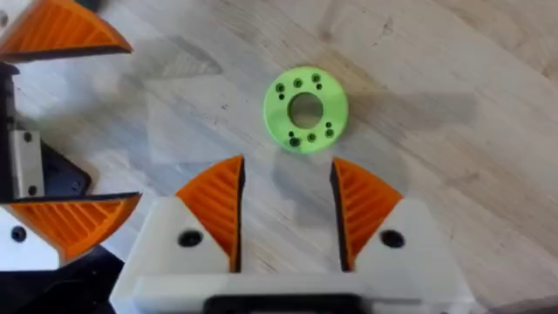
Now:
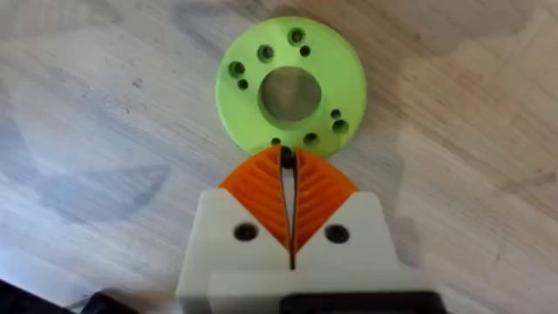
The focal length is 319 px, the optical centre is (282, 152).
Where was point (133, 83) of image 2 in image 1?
[222, 107]
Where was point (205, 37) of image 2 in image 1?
[266, 83]
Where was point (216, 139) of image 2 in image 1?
[266, 142]
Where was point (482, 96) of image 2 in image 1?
[425, 122]
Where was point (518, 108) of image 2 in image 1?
[448, 130]
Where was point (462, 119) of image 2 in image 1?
[415, 135]
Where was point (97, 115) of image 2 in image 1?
[196, 125]
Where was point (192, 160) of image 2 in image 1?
[249, 156]
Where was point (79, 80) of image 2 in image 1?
[191, 104]
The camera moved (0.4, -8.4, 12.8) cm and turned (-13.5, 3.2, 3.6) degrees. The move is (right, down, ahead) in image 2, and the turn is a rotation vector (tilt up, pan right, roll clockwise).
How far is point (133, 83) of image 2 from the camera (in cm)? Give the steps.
In image 1: (222, 107)
Lens distortion: small
Without the rotation = (222, 107) rotated by (13.5, -3.2, -3.6) degrees = (193, 30)
Parallax in x = 193 − 133 = 60 px
Pixels from centre = 193 − 282 = -89 px
Depth = (focal length × move right − pixels from centre × move ahead) / parallax = (319 × 0.4 − (-89) × 12.8) / 60 = (127.6 − (-1139.2)) / 60 = 1266.8 / 60 = 21.1 cm
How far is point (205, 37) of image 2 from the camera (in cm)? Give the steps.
In image 1: (266, 83)
Lens distortion: small
Without the rotation = (266, 83) rotated by (13.5, -3.2, -3.6) degrees = (239, 0)
Parallax in y = 0 − 37 = -37 px
Pixels from centre = 0 − 152 = -152 px
Depth = (focal length × move down − pixels from centre × move ahead) / parallax = (319 × (-8.4) − (-152) × 12.8) / (-37) = (-2679.6 − (-1945.6)) / (-37) = -734 / (-37) = 19.8 cm
